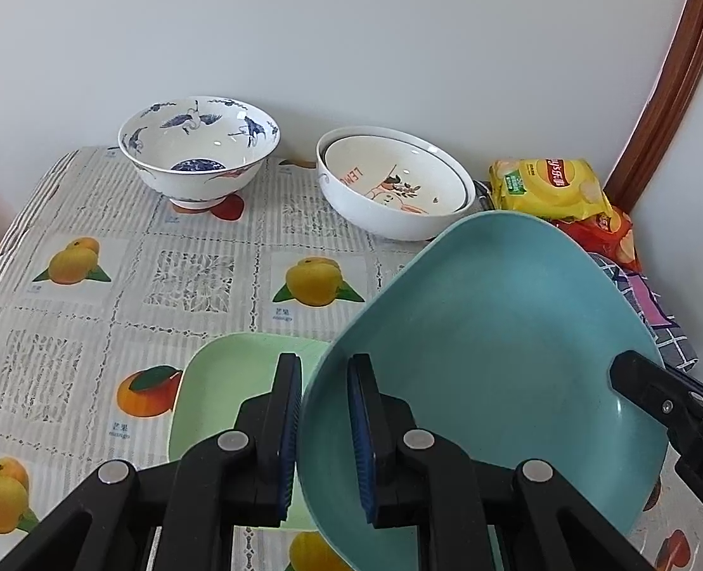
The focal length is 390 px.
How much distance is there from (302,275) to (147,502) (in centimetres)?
31.8

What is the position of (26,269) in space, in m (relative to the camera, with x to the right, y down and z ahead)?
(-0.325, -0.012, 0.292)

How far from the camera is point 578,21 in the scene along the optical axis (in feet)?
1.38

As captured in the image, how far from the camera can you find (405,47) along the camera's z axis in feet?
1.45

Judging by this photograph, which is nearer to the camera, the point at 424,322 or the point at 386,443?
the point at 386,443

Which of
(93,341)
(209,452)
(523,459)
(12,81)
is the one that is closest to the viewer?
(209,452)

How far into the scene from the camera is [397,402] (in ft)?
0.33

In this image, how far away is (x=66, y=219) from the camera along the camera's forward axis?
348mm

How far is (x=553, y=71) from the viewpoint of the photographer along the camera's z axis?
485mm

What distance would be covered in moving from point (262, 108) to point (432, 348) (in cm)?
44.5

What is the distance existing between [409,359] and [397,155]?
0.43m

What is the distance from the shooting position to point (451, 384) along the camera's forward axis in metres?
0.14

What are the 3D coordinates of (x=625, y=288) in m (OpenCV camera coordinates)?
(0.382, 0.008, 0.446)

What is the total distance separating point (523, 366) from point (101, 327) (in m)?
0.32

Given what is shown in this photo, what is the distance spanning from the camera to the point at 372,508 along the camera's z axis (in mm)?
70

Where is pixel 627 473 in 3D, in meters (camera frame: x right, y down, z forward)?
(0.125, 0.085, 0.127)

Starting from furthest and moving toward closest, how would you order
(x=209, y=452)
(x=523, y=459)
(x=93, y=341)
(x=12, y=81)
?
(x=12, y=81) > (x=93, y=341) > (x=523, y=459) > (x=209, y=452)

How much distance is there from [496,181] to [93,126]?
585 mm

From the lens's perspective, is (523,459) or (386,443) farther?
(523,459)

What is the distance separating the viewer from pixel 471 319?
0.490ft

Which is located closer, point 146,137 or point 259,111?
point 146,137

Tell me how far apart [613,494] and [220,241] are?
1.275 ft

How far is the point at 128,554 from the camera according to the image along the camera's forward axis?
51 mm
